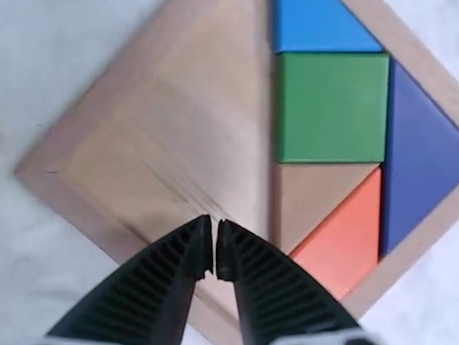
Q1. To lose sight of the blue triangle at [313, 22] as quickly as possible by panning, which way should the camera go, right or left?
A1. Left

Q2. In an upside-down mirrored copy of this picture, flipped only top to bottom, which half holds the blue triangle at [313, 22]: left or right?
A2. Right

